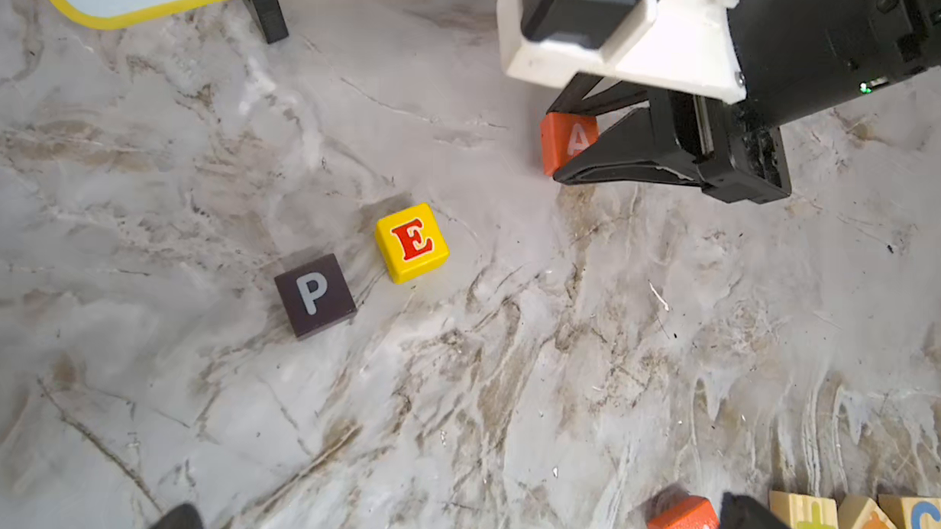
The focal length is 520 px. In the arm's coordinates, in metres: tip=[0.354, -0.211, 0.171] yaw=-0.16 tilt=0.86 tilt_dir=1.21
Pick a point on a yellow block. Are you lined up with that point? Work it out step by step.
Yellow block: at (916, 514)
Where the gripper would land, going straight down: (392, 478)
Offset right in the image ≈ 0.283 m
Offset up in the image ≈ -0.022 m
Image right, in the arm's axes = (cos(yaw), sin(yaw)) = (cos(-0.16), sin(-0.16)) = (0.987, -0.159)
Image up, in the arm's axes = (-sin(yaw), cos(yaw)) = (0.159, 0.987)
Move = offset right × image right + offset up × image up = 0.283 × (0.987, -0.159) + (-0.022) × (0.159, 0.987) = (0.276, -0.067) m
Goal = tip + move = (0.354, -0.211) + (0.276, -0.067) = (0.630, -0.278) m
Distance to move = √(0.276² + (-0.067)²) = 0.284 m
Lined up (within 0.02 m)? 0.284 ≥ 0.02, so no
